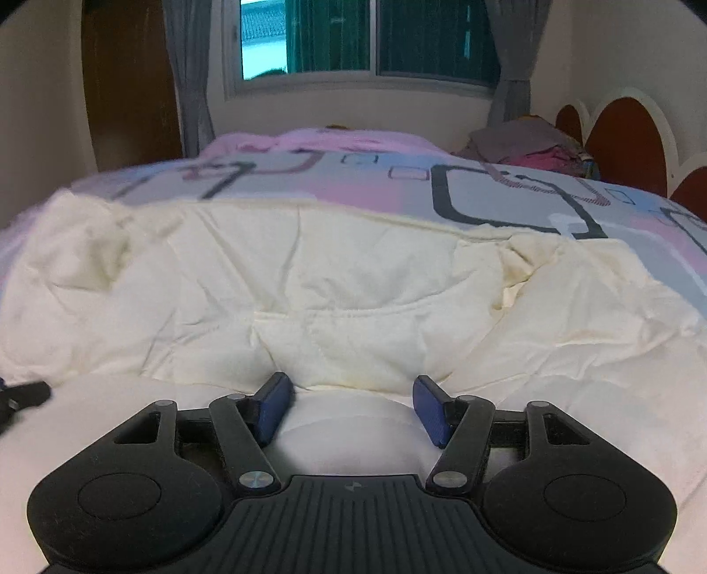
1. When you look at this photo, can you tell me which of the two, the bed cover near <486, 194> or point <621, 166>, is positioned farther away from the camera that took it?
point <621, 166>
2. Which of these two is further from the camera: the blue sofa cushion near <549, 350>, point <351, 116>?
The camera can't see the blue sofa cushion from here.
